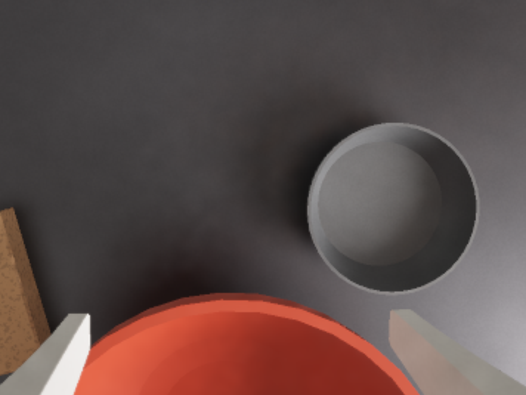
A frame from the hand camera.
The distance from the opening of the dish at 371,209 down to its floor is 1.3 cm.
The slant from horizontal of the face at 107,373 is 56°.
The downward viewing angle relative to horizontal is 80°.
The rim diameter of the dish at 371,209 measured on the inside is 5.4 cm.
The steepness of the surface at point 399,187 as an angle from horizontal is 0°.
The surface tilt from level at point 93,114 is 0°.
